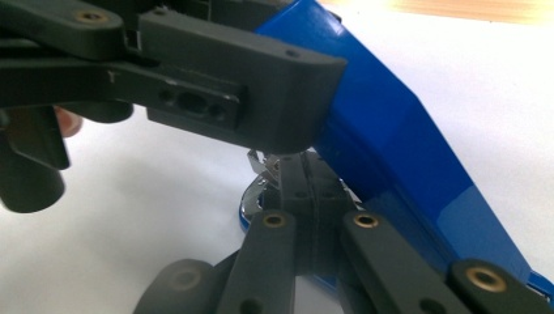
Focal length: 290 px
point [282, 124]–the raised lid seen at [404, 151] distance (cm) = 3.9
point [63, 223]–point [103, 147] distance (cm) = 6.7
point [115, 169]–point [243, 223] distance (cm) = 12.0
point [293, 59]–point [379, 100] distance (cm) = 3.7
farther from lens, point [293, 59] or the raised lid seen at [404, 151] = raised lid seen at [404, 151]
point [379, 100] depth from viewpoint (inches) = 2.9
